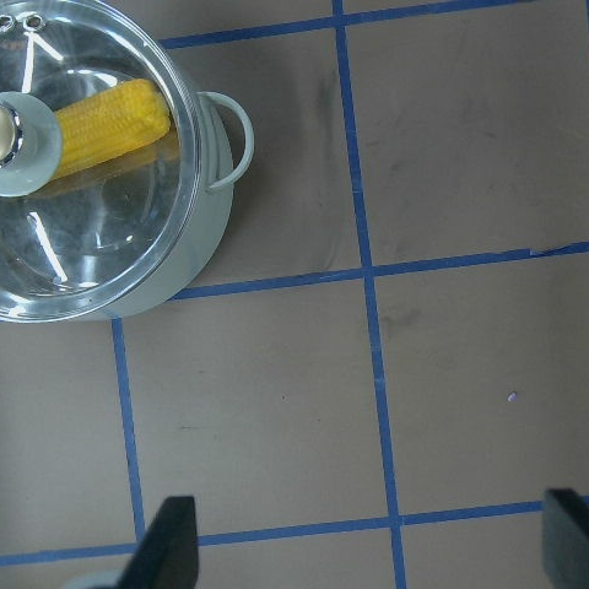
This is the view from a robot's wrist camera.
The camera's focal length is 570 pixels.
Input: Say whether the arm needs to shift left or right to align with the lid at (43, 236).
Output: left
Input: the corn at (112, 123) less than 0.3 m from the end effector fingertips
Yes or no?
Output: no
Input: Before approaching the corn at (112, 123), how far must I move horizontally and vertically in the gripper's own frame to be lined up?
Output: 0.177 m left / 0.165 m up
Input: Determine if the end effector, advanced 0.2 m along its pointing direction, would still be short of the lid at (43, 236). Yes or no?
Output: yes
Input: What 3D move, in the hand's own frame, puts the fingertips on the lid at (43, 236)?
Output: 0.253 m left / 0.078 m up / 0.335 m forward
